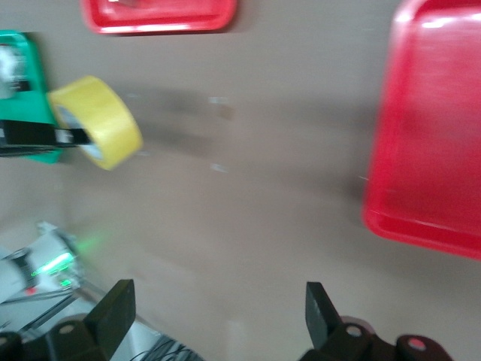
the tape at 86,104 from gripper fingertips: 0.28 m.
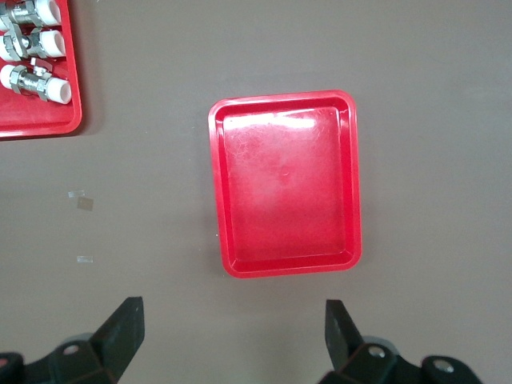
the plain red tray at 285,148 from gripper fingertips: 0.45 m.
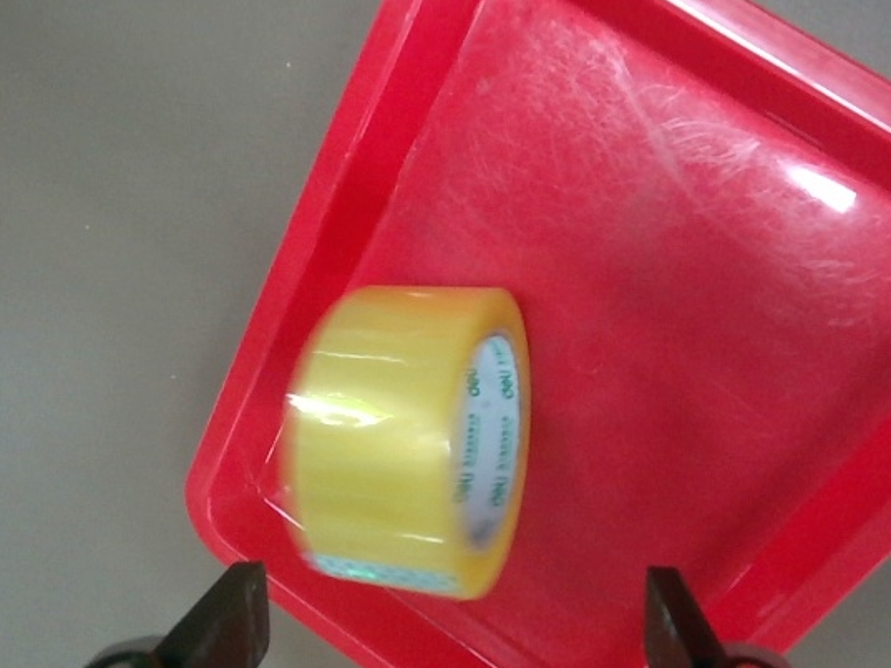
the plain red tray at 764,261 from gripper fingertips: 0.16 m.
